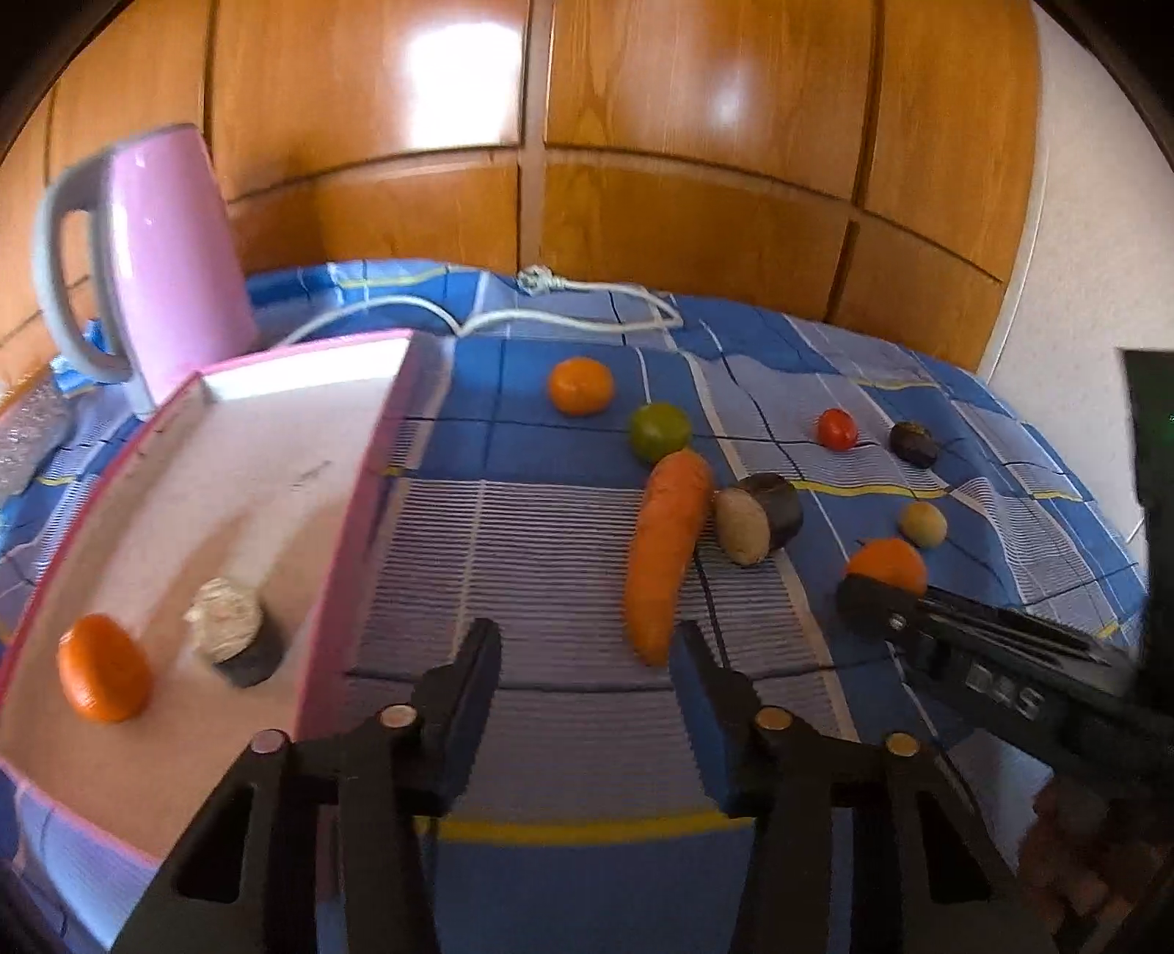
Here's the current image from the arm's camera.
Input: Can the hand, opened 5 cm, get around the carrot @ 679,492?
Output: yes
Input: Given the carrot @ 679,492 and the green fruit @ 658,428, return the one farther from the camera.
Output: The green fruit, it's more distant.
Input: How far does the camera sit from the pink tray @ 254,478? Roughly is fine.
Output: About 19 cm from the camera.
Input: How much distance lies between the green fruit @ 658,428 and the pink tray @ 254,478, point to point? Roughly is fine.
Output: Best guess: 21 cm.
